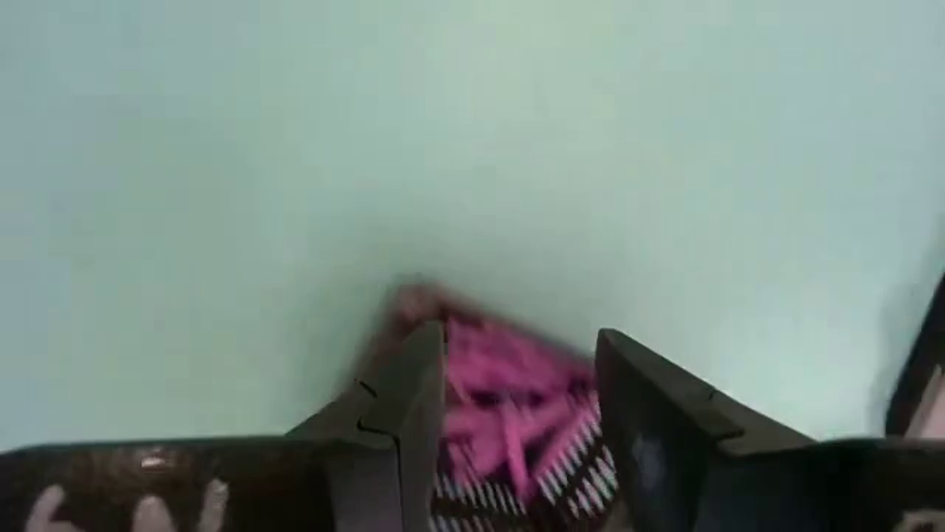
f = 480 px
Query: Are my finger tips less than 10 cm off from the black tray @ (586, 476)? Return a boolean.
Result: false
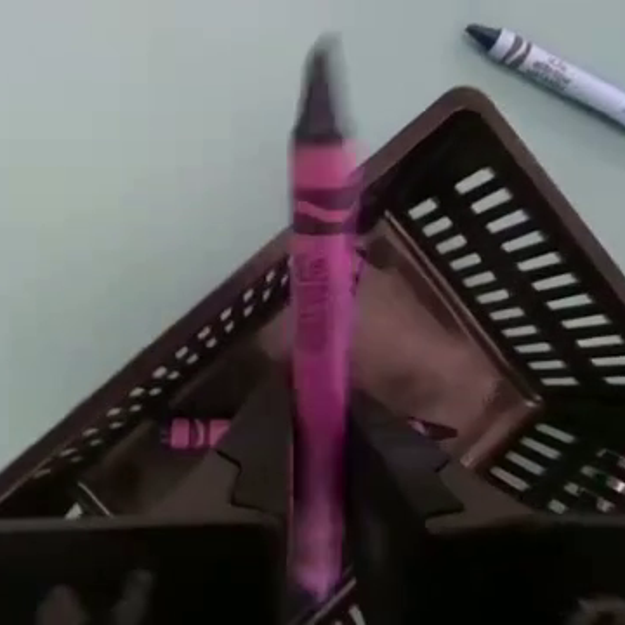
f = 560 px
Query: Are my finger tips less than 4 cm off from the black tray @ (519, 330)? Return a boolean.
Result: false
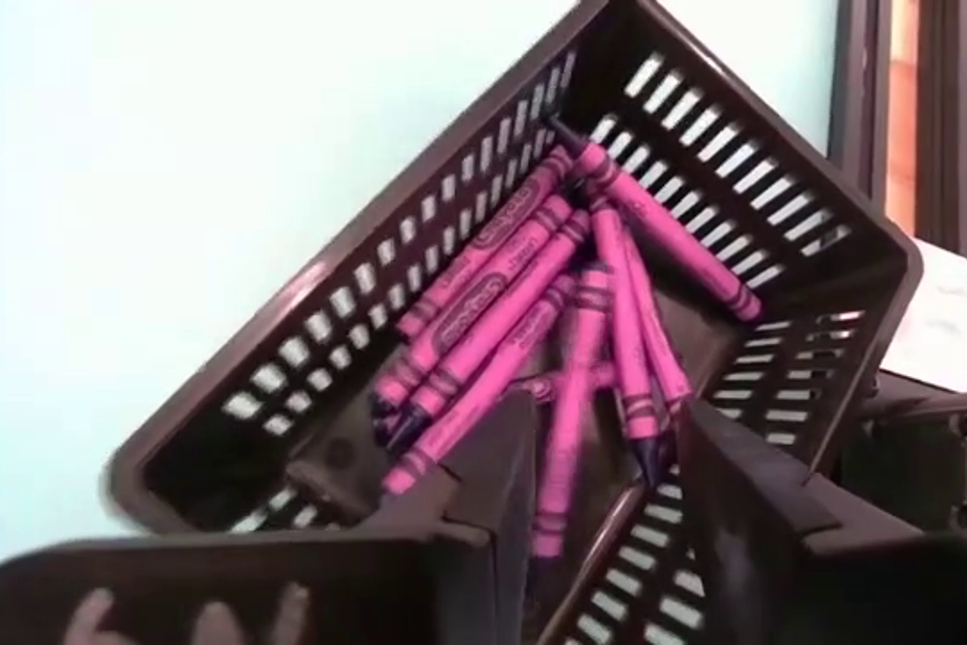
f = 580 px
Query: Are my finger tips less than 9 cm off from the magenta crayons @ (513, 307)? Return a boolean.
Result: true
